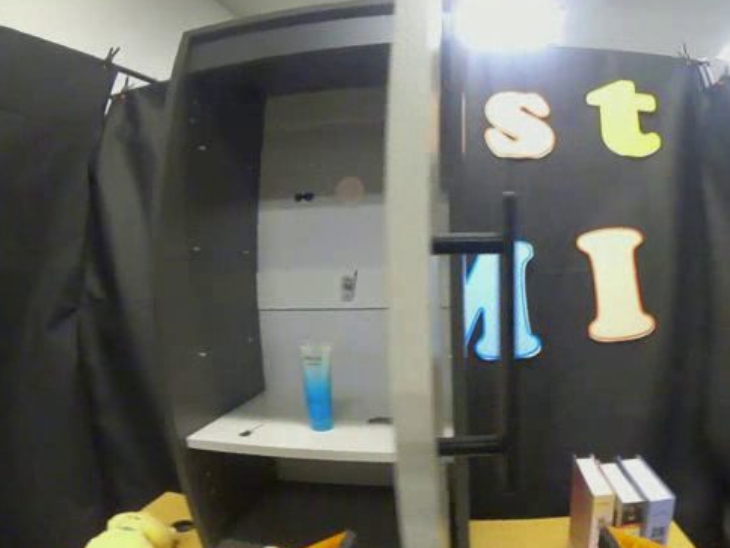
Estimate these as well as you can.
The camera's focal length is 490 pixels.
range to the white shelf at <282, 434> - 594 millimeters
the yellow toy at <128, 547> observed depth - 628 millimeters
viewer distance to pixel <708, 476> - 884 millimeters
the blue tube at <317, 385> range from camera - 615 millimeters
